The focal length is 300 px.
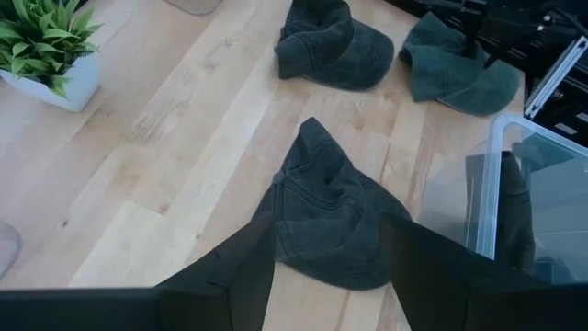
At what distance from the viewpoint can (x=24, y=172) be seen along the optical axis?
1.026 ft

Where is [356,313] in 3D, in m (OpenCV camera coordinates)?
(0.069, 0.163, 0.335)

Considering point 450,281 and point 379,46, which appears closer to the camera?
point 450,281

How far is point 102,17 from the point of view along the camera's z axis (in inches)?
16.20

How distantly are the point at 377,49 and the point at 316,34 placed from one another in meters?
0.106

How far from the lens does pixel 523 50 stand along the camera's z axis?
23.01 inches

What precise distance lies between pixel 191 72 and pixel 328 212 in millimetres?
271

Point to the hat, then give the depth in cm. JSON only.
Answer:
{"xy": [331, 216], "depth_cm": 32.6}

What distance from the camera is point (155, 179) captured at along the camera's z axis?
343 millimetres

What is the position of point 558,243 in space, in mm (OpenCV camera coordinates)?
(335, 95, 377)

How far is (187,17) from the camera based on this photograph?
44.8 cm

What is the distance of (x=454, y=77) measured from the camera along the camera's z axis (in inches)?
18.74

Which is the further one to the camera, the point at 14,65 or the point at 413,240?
the point at 14,65

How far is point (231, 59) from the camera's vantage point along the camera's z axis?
0.437m

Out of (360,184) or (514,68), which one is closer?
(360,184)

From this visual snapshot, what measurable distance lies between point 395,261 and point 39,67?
0.335m

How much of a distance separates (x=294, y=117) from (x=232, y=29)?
0.571ft

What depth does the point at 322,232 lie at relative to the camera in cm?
30.7
